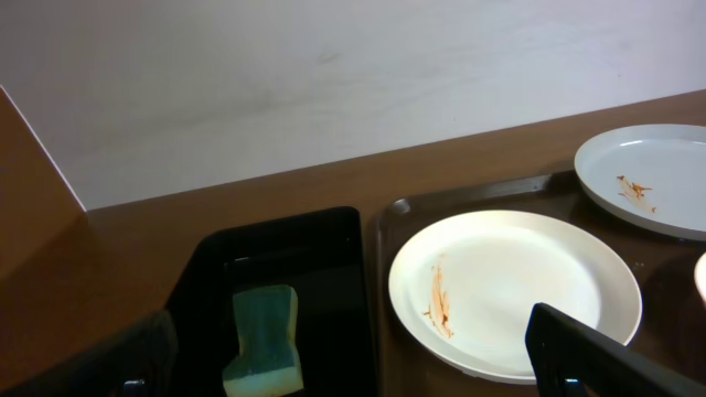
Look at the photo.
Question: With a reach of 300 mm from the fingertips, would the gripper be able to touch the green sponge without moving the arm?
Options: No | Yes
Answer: Yes

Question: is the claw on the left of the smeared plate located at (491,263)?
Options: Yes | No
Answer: Yes

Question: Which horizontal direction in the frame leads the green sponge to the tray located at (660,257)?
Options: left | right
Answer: right

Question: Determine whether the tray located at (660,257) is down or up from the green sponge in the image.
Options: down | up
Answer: up

